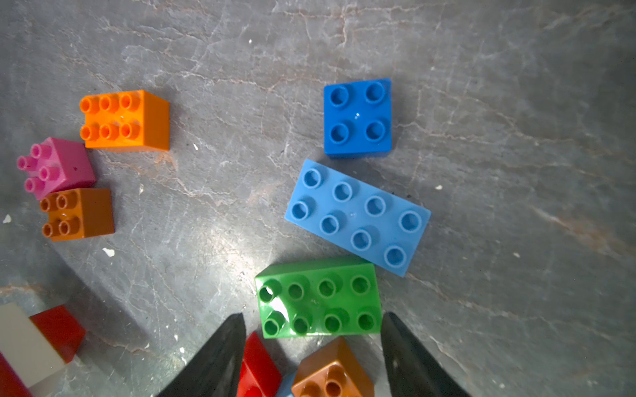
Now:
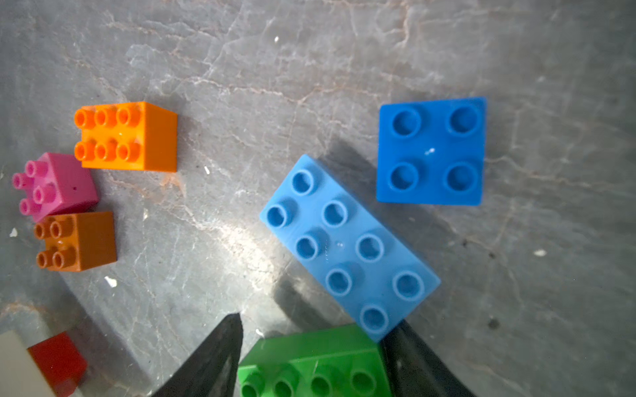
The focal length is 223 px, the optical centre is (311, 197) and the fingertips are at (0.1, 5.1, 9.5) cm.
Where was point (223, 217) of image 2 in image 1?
[210, 184]
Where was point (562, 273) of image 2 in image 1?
[453, 200]
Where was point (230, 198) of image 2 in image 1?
[216, 168]
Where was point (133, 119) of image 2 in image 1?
[134, 104]
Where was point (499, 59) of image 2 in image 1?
[406, 55]
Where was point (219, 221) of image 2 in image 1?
[207, 188]
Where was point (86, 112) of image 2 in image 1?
[91, 100]
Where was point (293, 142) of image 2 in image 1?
[266, 120]
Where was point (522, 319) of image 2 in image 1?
[431, 236]
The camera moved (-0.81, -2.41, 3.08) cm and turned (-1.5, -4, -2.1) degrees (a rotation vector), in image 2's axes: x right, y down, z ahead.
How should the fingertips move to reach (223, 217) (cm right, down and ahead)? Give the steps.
In image 1: (210, 184)
Lens distortion: small
Corrected for the turn = (210, 184) rotated by (1.5, 4, 2.1) degrees = (229, 175)
Disparity in y = 175 - 217 = -42 px
Pixels from centre = 175 - 197 = -22 px
Depth = (focal length · move down - pixels from centre · move ahead) / disparity = (223 · (-2.41) - (-22) · 3.08) / (-42) = (-537.43 - (-67.76)) / (-42) = -469.67 / (-42) = 11.2 cm
Right of the camera = (x - centre x) · depth / focal length = (223 - 311) · 11.2 / 223 = -4.4 cm
Down from the camera = (y - centre y) · depth / focal length = (217 - 197) · 11.2 / 223 = 1.0 cm
Offset = (right, down, depth) - fingertips = (-4.4, 1.0, 11.2) - (0.1, 5.1, 9.5) = (-4.5, -4.1, 1.7) cm
If I closed now, would that point be between the fingertips? no
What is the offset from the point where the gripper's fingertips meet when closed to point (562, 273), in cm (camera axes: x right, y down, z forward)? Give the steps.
In image 1: (453, 200)
Lens distortion: small
Corrected for the turn = (453, 200) rotated by (1.5, 4, 2.1) degrees = (476, 200)
Disparity in x = 476 - 562 = -86 px
Pixels from centre = 476 - 311 = 165 px
Depth = (focal length · move right - pixels from centre · move ahead) / disparity = (223 · (-0.81) - 165 · 3.08) / (-86) = (-180.63 - 508.2) / (-86) = -688.83 / (-86) = 8.0 cm
Right of the camera ≈ 9.0 cm
Down from the camera ≈ 2.5 cm
Offset = (right, down, depth) - fingertips = (9.0, 2.5, 8.0) - (0.1, 5.1, 9.5) = (8.9, -2.6, -1.5) cm
If I closed now, would that point be between the fingertips? no
